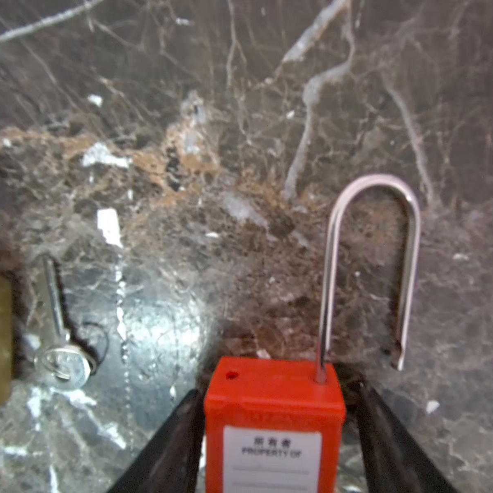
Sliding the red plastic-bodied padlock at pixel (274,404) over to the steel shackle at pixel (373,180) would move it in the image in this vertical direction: up.
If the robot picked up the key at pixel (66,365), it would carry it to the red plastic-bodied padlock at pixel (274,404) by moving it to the right in the frame.
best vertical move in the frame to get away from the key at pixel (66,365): down
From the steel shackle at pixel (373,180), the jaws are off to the left as seen in the photo.
